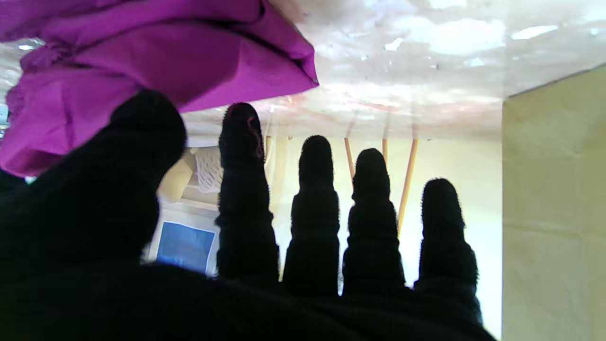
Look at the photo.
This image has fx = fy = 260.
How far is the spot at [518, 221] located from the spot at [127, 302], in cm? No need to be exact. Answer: 25 centimetres or so.
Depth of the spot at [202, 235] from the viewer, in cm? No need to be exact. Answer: The spot at [202, 235] sits about 75 centimetres away.
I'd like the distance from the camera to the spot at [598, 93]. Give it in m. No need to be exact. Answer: Around 0.15 metres.
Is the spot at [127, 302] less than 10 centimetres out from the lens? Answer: Yes.
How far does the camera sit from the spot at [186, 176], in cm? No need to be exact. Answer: 85 centimetres or so.
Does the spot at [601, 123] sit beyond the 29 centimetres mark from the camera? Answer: No.
